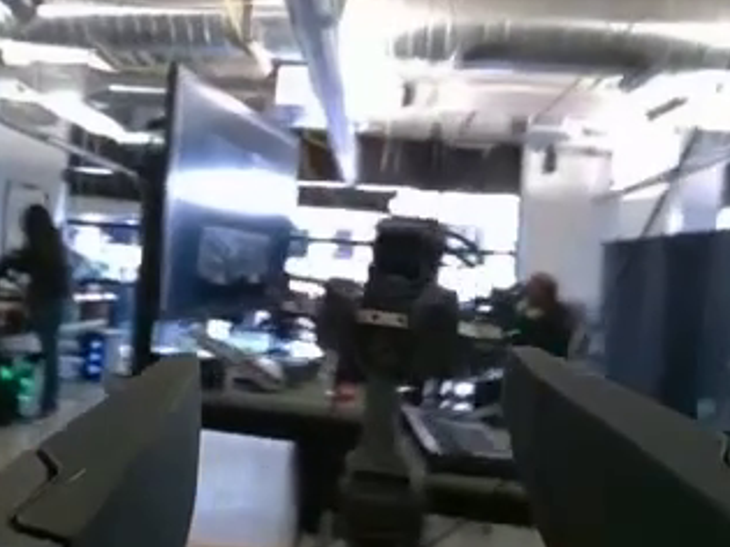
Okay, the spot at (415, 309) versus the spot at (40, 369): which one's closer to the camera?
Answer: The spot at (415, 309) is nearer.
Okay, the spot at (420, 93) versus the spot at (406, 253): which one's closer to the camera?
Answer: The spot at (406, 253) is nearer.
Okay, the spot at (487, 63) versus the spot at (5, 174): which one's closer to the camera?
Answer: The spot at (487, 63) is nearer.
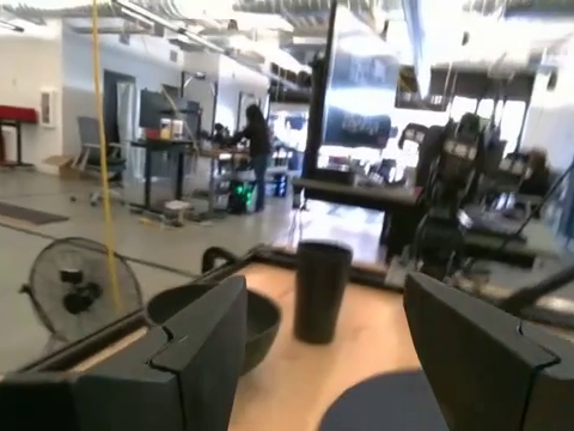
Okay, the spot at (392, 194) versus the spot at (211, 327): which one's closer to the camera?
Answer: The spot at (211, 327) is nearer.
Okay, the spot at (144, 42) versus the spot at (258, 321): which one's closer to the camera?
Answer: The spot at (258, 321) is nearer.
